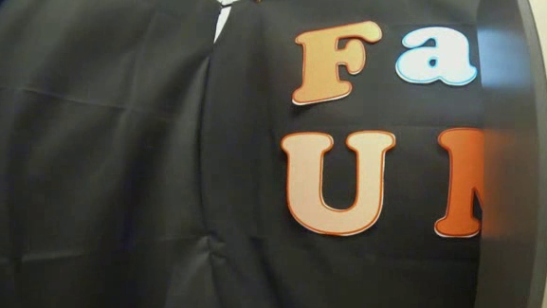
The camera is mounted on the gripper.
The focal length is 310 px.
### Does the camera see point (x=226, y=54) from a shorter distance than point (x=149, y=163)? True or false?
false

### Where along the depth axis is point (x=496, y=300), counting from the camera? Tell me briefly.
Somewhere near 0.303 m.

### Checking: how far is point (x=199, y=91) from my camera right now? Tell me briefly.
Depth: 0.991 m.

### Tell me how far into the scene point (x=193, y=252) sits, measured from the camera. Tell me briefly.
Depth: 0.850 m.

